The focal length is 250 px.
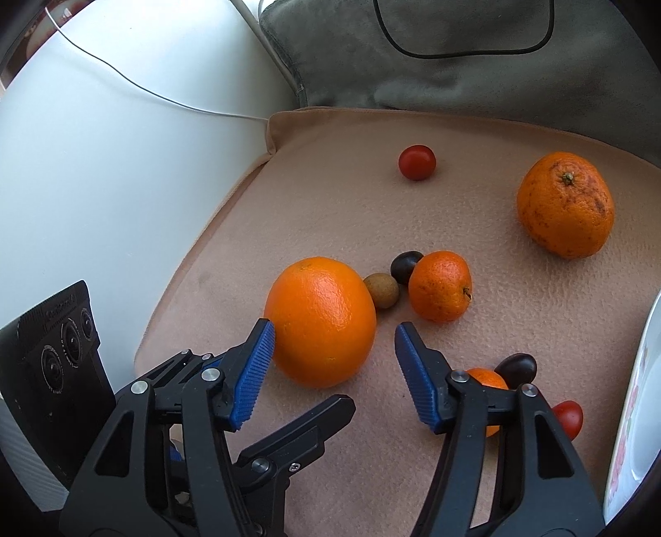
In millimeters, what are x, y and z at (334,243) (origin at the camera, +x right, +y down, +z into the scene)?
(1, -15, 210)

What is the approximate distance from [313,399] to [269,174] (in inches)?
10.80

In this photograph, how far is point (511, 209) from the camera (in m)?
0.153

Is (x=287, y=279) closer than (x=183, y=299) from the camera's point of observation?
Yes

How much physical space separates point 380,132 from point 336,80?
0.331ft

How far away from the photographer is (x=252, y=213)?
0.941 ft

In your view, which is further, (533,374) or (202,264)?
(202,264)

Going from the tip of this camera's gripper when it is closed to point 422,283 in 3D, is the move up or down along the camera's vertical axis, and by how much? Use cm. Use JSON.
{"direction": "up", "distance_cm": 2.4}

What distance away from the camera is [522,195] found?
12.5 centimetres

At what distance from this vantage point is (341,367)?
121 mm

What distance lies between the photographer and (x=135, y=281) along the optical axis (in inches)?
9.78

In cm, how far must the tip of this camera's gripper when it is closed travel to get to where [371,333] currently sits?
2.0

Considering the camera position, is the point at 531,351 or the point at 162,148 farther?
the point at 162,148

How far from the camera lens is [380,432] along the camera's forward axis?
0.393ft

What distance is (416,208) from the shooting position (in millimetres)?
192

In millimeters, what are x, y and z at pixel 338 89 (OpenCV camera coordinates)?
(8, -227, 284)

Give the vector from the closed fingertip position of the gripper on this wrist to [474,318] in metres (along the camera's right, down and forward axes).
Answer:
(0.084, -0.002, 0.004)

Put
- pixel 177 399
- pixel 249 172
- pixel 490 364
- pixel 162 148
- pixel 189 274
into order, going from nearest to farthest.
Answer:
pixel 177 399 → pixel 490 364 → pixel 162 148 → pixel 189 274 → pixel 249 172

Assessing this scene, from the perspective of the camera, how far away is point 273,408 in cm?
15.3

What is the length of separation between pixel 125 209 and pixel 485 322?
35.2 cm

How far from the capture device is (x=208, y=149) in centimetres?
27.6

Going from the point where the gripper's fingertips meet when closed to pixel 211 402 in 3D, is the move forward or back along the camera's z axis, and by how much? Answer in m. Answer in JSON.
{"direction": "back", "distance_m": 0.067}

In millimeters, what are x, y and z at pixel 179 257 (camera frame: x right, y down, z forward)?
(-201, -4, 293)

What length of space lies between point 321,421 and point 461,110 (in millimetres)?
276

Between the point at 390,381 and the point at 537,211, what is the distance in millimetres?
134

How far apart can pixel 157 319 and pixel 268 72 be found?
37.6cm

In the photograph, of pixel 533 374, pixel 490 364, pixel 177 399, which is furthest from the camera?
pixel 490 364
